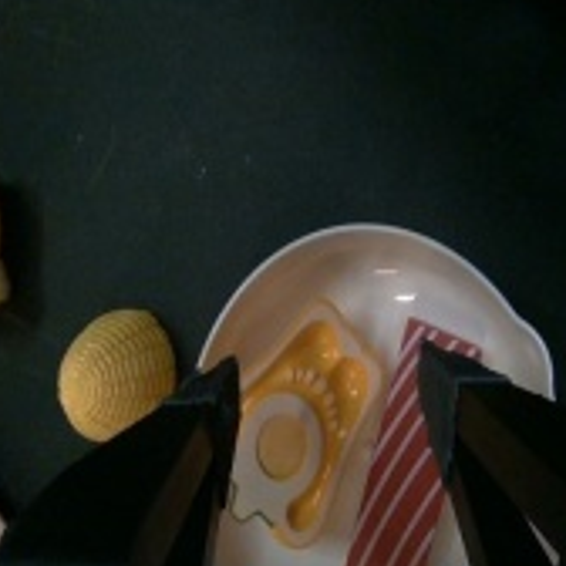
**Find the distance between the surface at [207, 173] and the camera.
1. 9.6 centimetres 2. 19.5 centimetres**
2

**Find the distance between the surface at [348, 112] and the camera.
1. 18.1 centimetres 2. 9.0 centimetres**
1

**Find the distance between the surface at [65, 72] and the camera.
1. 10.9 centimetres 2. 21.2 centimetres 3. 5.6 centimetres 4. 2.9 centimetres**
2

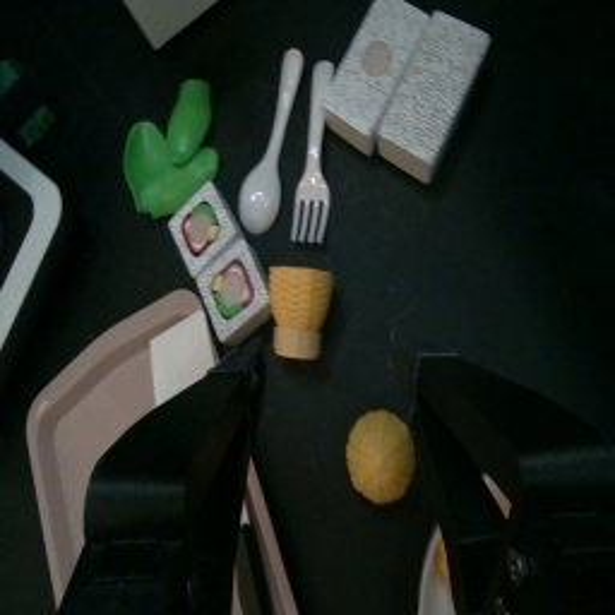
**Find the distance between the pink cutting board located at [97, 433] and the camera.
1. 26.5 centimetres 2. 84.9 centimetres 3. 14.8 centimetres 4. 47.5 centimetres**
1

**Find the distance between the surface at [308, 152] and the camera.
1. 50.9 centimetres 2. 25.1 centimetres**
2

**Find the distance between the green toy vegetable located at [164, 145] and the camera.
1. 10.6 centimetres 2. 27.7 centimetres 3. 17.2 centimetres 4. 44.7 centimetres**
2

